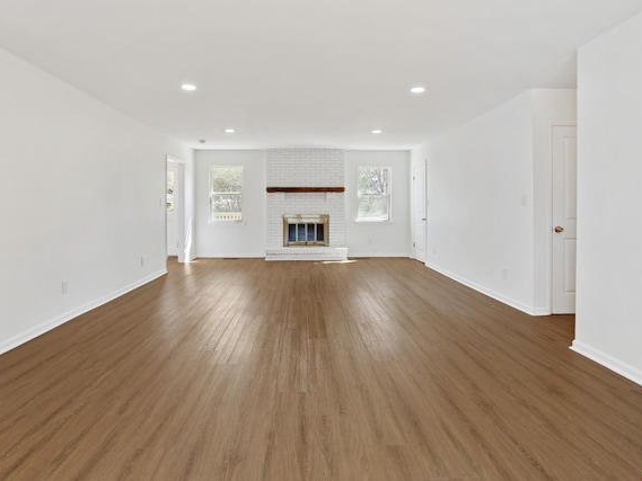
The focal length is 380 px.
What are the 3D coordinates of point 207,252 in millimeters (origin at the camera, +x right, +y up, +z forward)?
(-2601, -283, 8622)

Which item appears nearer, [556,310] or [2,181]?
[2,181]

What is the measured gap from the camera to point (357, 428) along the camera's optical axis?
1.90m

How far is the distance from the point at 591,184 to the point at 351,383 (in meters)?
2.37

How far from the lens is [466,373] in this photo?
257 centimetres

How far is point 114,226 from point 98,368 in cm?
258

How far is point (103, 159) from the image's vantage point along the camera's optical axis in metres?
4.43

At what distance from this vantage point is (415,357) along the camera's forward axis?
285 centimetres

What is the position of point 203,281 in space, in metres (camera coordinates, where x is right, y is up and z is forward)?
(-1.84, -0.64, 5.93)

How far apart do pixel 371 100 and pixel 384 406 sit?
3423 mm

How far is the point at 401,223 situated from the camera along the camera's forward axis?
8757 mm

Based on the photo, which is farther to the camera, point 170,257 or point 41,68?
point 170,257

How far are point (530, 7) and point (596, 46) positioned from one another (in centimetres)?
88

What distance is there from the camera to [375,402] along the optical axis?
216cm

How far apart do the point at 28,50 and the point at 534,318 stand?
512 centimetres

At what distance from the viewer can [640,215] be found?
2.52 metres

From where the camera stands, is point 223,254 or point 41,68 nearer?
point 41,68

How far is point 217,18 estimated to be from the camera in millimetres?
2510

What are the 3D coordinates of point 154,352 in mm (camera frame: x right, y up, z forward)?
(-1293, -864, 2918)

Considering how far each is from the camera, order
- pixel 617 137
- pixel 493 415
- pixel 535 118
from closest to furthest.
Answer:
pixel 493 415 < pixel 617 137 < pixel 535 118

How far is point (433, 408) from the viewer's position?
83.0 inches

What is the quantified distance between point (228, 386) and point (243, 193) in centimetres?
663

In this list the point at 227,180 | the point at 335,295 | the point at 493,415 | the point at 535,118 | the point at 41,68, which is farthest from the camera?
the point at 227,180
